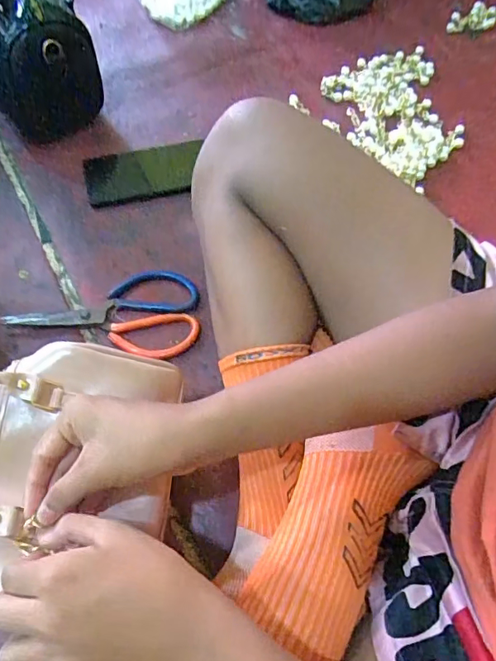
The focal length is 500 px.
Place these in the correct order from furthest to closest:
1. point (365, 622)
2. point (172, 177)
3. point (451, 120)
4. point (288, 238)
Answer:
point (451, 120) > point (172, 177) > point (288, 238) > point (365, 622)

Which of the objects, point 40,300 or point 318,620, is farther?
point 40,300

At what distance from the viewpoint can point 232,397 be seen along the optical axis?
0.34m

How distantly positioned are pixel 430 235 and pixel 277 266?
141 millimetres

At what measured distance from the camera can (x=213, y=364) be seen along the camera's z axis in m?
0.55

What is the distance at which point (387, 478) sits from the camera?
410 millimetres

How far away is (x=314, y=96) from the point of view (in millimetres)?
795

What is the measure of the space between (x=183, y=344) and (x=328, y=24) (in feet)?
2.12

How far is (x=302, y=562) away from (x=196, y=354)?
26.3 centimetres

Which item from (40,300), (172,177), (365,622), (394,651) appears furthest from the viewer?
(172,177)

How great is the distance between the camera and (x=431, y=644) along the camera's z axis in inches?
13.12

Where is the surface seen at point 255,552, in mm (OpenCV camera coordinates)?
(6, 194, 410)

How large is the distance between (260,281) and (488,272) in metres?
0.20

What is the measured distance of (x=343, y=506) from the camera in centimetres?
39.1

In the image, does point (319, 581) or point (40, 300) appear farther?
point (40, 300)

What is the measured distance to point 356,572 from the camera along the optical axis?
0.37 metres

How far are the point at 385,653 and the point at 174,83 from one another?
759 millimetres

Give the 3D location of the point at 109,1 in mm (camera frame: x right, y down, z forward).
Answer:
(-226, -517, 854)

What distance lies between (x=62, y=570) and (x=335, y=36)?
930mm

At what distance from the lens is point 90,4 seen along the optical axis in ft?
2.74

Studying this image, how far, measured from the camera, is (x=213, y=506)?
0.48 meters

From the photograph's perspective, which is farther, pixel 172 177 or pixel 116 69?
pixel 116 69

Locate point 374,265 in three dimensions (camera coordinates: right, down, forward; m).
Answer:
(0.115, -0.055, 0.482)
